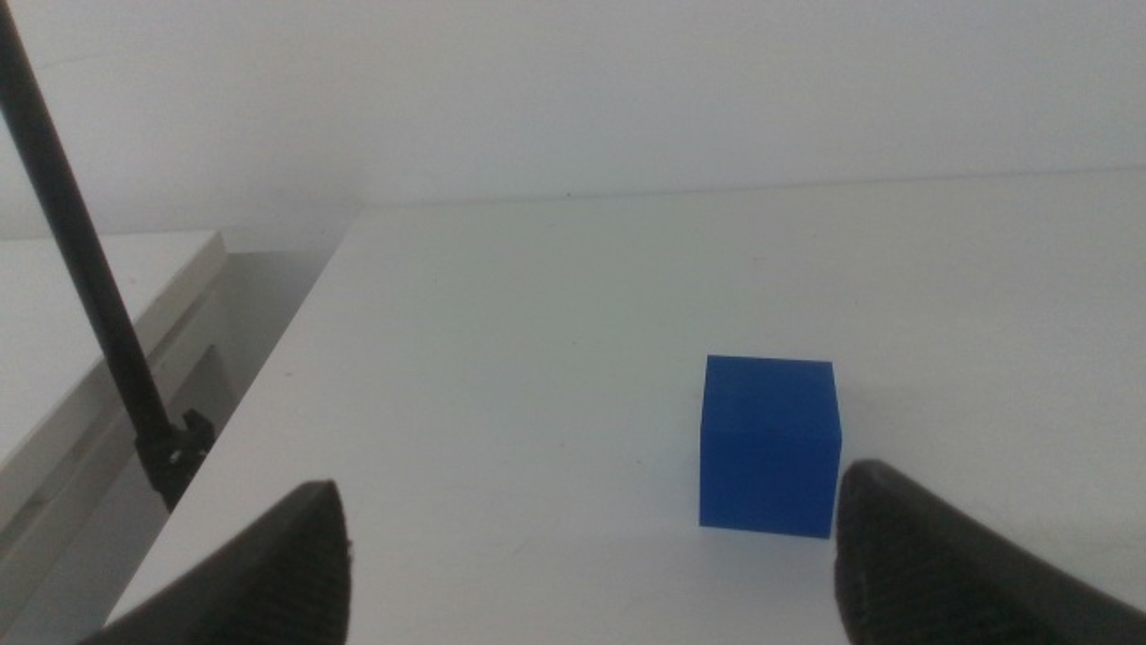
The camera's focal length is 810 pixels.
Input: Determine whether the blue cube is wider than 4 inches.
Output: nope
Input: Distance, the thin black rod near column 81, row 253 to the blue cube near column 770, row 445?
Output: 13.7 inches
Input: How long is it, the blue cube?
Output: 2.8 inches
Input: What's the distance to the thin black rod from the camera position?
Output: 16.2 inches
